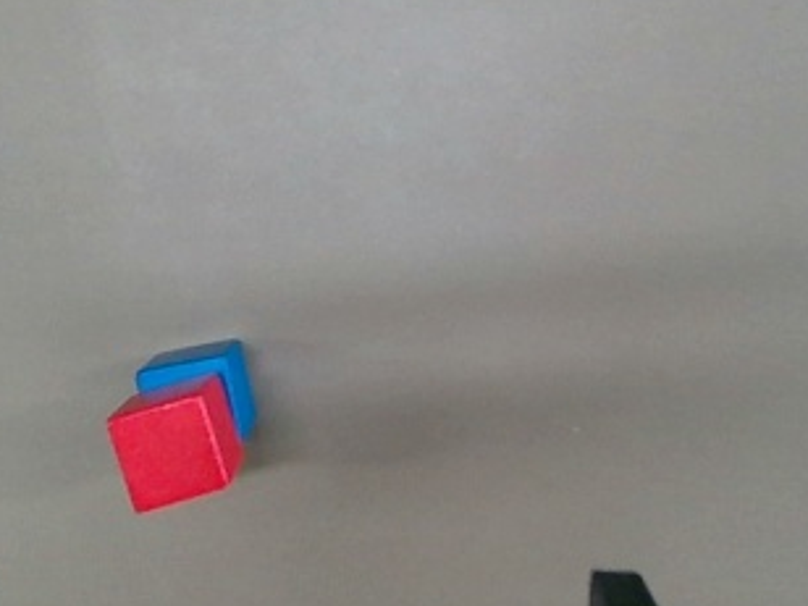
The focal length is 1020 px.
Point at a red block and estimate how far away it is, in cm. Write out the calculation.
Pixel: (177, 439)
Edge pixels: (119, 460), (235, 425)
Size in the image = sqrt((235 - 119)^2 + (460 - 425)^2) = 121 px
Real size: about 5.9 cm
Distance from the camera = focal length * real size / size in the image = 1020 * 5.9 / 121 = 49.7 cm
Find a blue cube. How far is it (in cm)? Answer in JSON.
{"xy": [221, 360], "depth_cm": 53.9}
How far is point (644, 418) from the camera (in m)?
0.578
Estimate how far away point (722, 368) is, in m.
0.574
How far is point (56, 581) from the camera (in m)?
0.595
